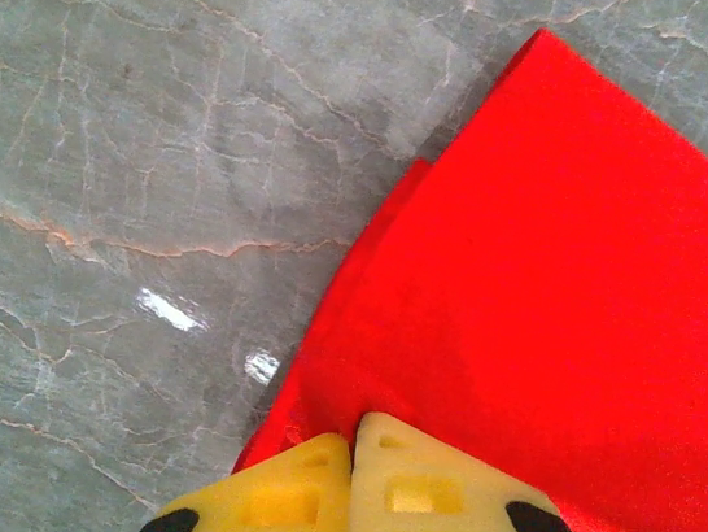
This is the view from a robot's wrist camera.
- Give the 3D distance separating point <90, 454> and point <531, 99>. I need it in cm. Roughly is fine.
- around 19 centimetres
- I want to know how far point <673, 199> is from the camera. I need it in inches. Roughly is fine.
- around 6 inches
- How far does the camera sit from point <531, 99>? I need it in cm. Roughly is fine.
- around 14 centimetres
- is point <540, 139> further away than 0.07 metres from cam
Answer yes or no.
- yes
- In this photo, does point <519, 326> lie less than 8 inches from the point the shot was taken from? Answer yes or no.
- yes
